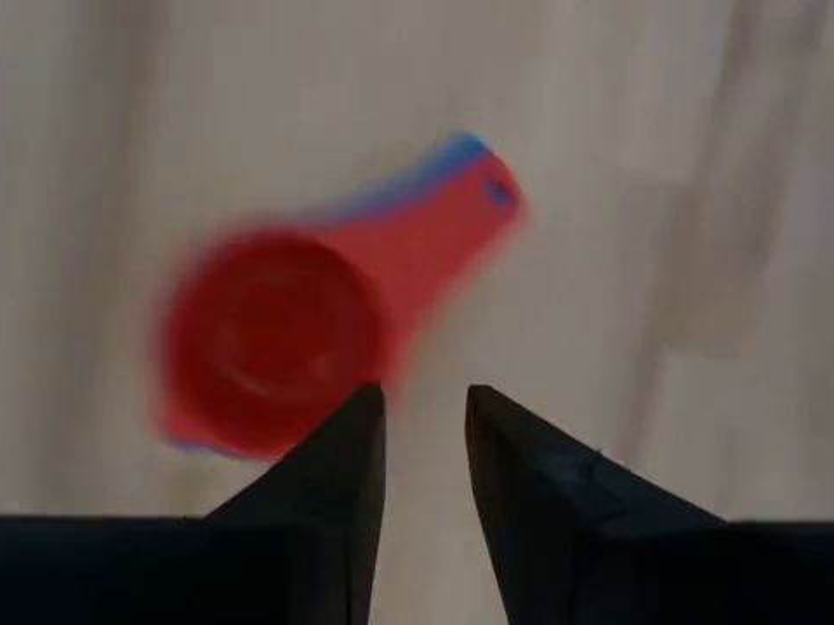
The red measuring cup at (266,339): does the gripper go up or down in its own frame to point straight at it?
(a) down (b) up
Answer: a
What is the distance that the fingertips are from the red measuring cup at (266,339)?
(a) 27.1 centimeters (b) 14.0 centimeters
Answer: b
